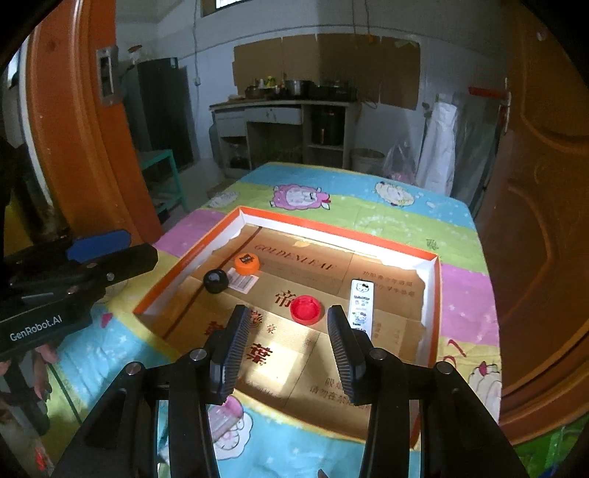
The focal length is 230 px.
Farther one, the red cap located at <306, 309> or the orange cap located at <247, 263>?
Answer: The orange cap is deeper.
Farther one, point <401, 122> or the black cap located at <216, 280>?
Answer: Point <401, 122> is deeper.
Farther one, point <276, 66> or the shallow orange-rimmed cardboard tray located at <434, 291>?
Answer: Point <276, 66> is deeper.
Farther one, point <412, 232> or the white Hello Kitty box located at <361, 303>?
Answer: Point <412, 232> is deeper.
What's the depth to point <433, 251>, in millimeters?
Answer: About 301 millimeters.
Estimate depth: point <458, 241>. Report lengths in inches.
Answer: Approximately 12.5 inches.
